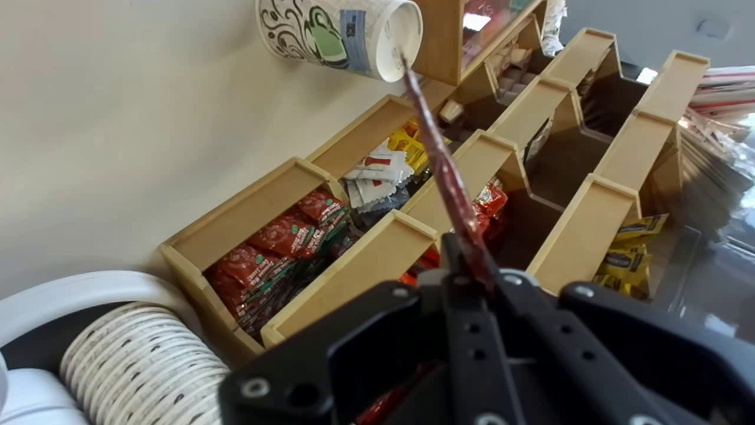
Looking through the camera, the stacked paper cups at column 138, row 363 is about 30.5 centimetres away.
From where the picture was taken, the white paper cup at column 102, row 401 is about 29.6 centimetres away.
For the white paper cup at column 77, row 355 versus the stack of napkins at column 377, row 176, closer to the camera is the white paper cup.
